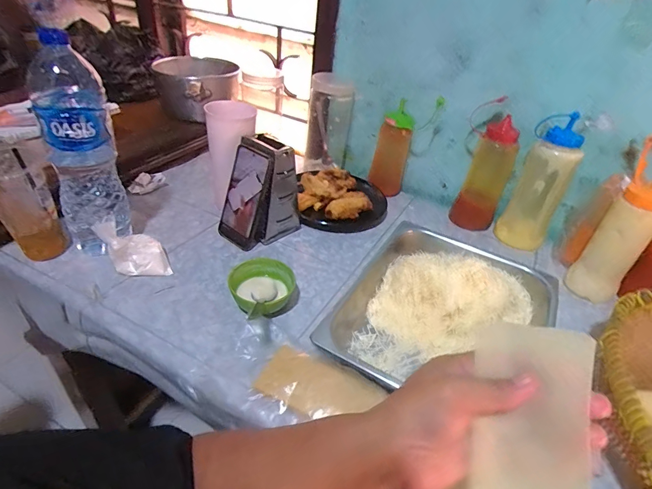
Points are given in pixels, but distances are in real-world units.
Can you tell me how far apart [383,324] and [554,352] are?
0.324 m

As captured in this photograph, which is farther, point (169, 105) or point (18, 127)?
point (169, 105)

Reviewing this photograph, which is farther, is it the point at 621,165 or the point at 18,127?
the point at 621,165

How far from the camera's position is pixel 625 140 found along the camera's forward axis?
25.80 inches

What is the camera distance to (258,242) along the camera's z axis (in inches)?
26.76

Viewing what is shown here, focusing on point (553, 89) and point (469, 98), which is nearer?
point (553, 89)

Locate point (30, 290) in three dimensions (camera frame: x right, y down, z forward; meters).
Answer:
(-0.443, 0.069, 0.577)

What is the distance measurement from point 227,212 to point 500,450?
1.785 feet

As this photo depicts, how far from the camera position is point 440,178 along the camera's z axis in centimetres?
86.1

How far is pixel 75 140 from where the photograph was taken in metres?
0.507

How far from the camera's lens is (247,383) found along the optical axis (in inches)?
17.99

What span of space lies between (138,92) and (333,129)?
0.504 m

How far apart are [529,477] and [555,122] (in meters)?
0.607

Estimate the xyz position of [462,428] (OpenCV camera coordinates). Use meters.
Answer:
(0.086, 0.116, 0.242)

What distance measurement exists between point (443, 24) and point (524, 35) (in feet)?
0.477

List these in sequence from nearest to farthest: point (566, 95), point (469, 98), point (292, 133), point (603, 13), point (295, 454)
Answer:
point (295, 454) → point (603, 13) → point (566, 95) → point (469, 98) → point (292, 133)

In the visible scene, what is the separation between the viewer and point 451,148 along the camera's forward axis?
816mm

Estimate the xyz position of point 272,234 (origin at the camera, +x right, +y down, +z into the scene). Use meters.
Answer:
(-0.096, -0.019, 0.691)

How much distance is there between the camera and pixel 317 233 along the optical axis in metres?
0.727

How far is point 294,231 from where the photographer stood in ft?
2.377

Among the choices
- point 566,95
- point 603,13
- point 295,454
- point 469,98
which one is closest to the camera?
point 295,454

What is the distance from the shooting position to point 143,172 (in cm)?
78.1

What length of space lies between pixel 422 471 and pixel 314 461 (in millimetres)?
74
